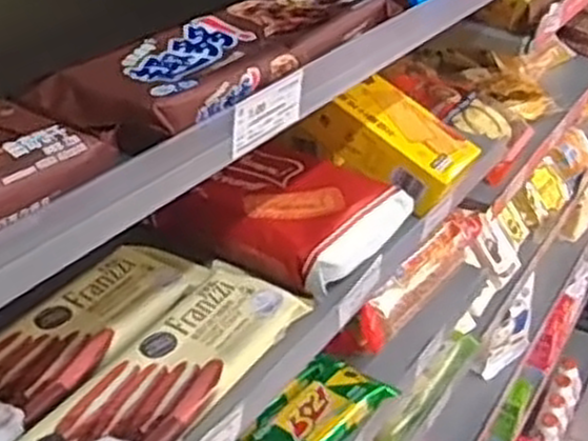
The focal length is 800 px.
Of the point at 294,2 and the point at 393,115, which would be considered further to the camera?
the point at 393,115

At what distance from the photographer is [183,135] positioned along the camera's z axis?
1.137 ft

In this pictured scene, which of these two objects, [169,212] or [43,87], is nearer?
[43,87]

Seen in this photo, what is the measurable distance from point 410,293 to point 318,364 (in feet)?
0.334

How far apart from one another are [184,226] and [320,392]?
17.0cm

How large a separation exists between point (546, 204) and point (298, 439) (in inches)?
24.25

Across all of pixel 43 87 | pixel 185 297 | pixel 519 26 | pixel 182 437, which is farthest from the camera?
pixel 519 26

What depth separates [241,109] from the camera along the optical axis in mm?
367

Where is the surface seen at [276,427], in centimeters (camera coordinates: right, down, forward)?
(-1.1, 15.4, 62.2)

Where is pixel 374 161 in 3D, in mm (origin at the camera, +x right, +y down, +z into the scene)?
(64, -47, 634)

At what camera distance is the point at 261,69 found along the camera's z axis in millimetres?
371

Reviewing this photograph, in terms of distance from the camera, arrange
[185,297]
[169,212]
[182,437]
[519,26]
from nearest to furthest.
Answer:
[182,437] < [185,297] < [169,212] < [519,26]

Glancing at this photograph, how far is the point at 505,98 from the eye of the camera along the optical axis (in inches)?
37.73

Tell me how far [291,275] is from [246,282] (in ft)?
0.109

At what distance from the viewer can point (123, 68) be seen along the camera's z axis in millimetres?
367

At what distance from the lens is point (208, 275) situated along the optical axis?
0.528 metres

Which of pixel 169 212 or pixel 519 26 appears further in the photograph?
pixel 519 26

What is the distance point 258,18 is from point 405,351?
1.239ft

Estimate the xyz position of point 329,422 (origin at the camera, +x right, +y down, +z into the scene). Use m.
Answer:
(0.028, 0.151, 0.618)

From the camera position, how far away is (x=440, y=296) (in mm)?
758

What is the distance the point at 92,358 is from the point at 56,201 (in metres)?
0.183

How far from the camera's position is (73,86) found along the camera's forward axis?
0.348 meters

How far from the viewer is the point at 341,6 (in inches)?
17.29
